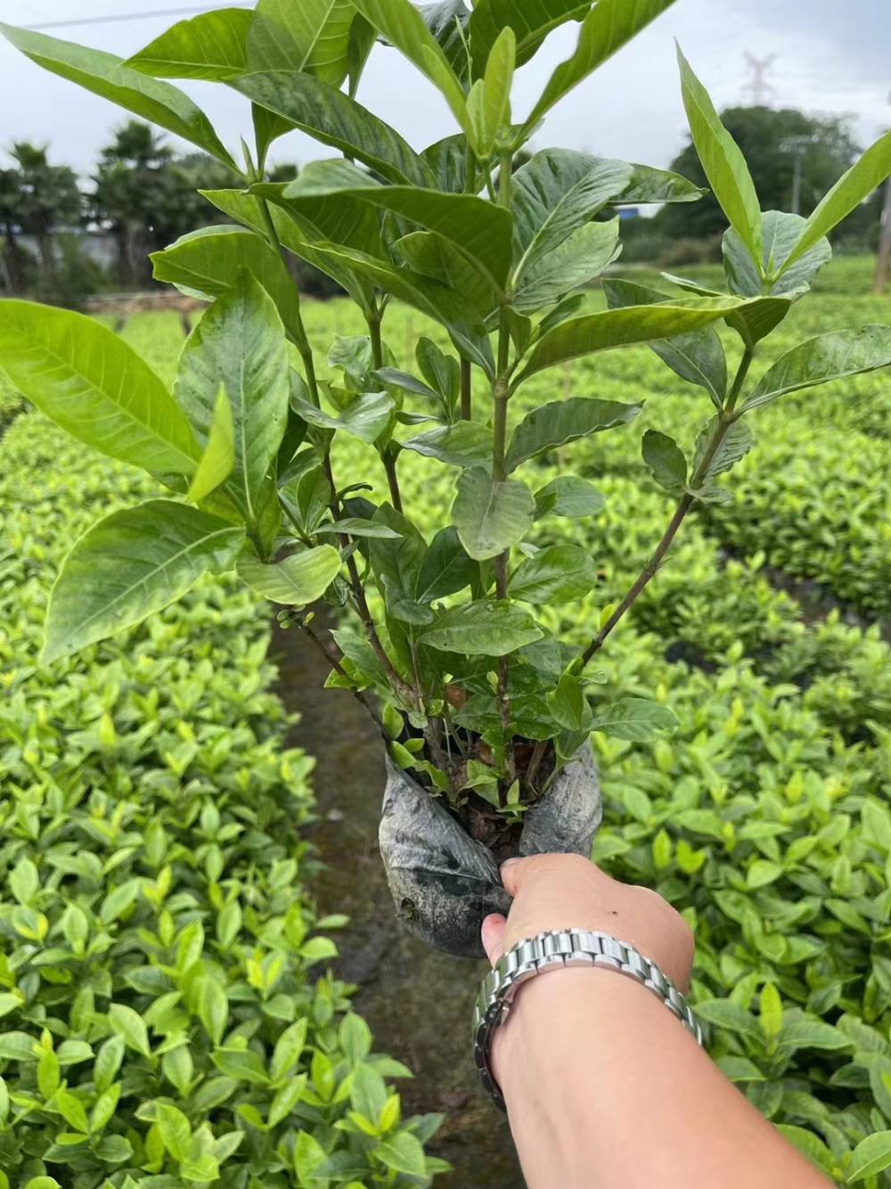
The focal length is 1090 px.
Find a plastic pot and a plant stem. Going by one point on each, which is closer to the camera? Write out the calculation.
Plastic pot: at (463, 862), depth ≈ 60.6 cm
Plant stem: at (502, 476), depth ≈ 49.4 cm
Depths: 49.4 < 60.6
Answer: plant stem
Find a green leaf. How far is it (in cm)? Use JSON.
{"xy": [244, 380], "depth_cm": 47.0}
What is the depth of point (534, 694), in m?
0.584
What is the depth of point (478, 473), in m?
0.493
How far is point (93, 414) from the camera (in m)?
0.425
